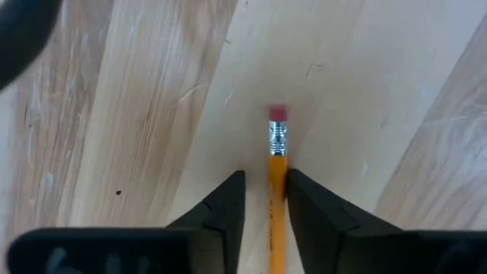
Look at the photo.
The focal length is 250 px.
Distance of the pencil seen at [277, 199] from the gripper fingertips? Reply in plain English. About 0.4 inches from the pencil seen at [277, 199].
